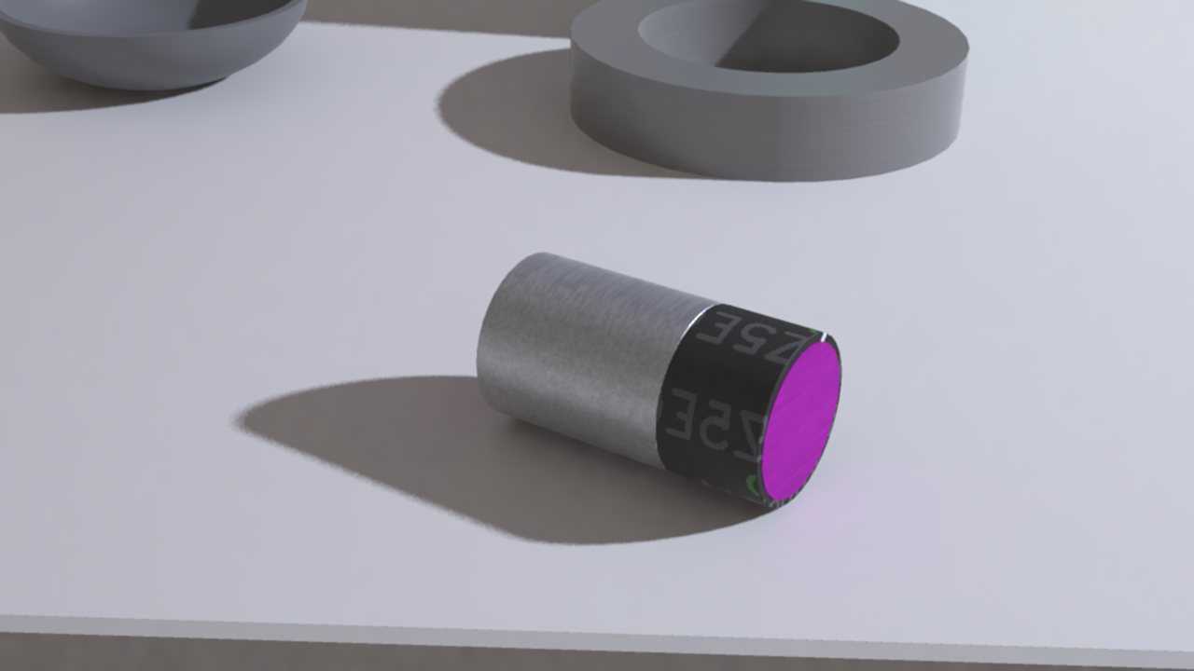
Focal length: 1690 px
Q: For the log: distance between the spot at (x=747, y=62) and the battery seen at (x=661, y=376)?
A: 25.7 cm
Q: Compare the battery seen at (x=661, y=376) with the bowl seen at (x=147, y=51): which one is closer to the camera?
A: The battery
Q: please estimate depth for the spot at (x=677, y=451)
A: 30.2 cm
Q: is the spot at (x=285, y=407) behind the spot at (x=385, y=11) depth-wise
Answer yes or no.
A: No
Q: From the bowl seen at (x=147, y=51), how far is the spot at (x=782, y=401)?
A: 26.1 cm
